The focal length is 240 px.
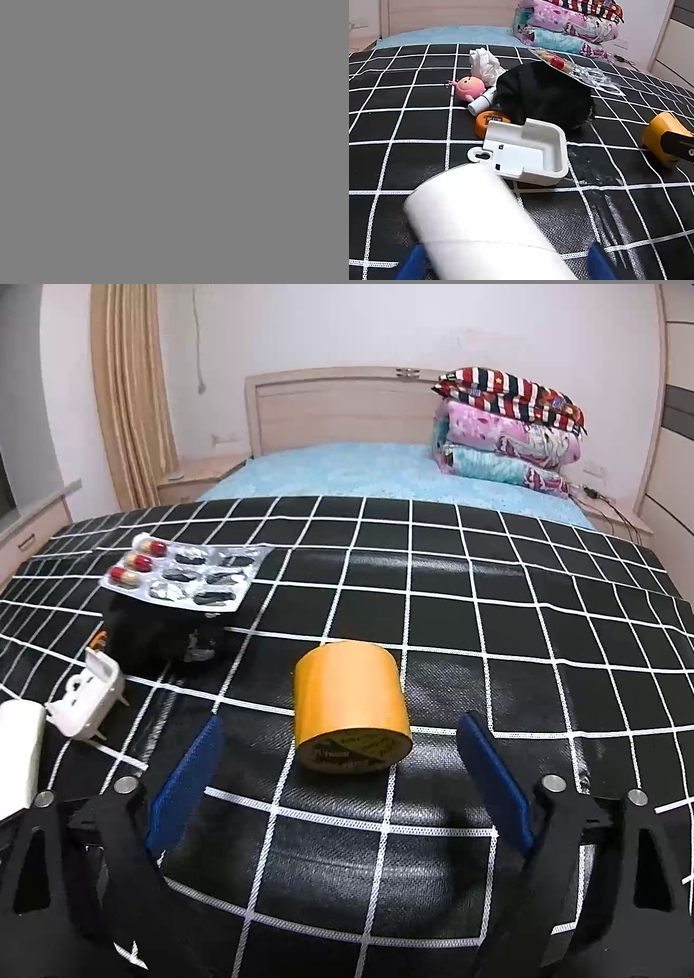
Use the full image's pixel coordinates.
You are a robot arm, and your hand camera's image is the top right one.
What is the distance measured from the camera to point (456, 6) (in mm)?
1587

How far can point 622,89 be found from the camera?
35.7 cm

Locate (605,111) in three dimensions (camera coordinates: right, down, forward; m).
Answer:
(0.104, -0.037, 0.282)

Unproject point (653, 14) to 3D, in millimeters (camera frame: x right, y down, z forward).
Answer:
(1253, -1264, 1797)

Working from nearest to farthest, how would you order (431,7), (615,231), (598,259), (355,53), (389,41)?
(598,259), (615,231), (355,53), (389,41), (431,7)

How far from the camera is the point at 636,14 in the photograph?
5.923ft

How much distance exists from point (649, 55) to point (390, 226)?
101.43 inches

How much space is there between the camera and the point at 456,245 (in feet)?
0.307

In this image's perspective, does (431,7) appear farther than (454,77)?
Yes

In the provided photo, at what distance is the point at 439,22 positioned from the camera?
5.359 ft

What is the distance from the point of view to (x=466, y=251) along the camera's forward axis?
92 mm

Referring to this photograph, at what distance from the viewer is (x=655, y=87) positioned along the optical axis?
42.4 centimetres

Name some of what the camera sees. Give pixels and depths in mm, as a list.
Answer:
- white paper roll (495, 262): 89 mm
- black bag (546, 97): 190 mm
- pink toy (469, 87): 227 mm
- white plastic box (527, 155): 184 mm
- orange roll (486, 122): 197 mm

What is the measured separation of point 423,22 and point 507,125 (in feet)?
6.056

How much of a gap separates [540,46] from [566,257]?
1.507m

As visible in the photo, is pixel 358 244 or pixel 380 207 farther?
pixel 380 207

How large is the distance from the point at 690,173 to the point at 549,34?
140.7 centimetres

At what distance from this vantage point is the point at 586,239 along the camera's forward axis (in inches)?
5.52
